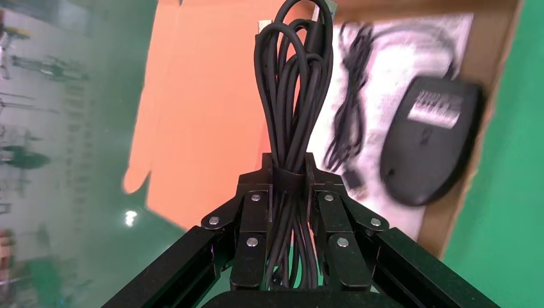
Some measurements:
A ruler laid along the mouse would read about 10 centimetres.
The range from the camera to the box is 20 centimetres.
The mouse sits 21 centimetres from the camera.
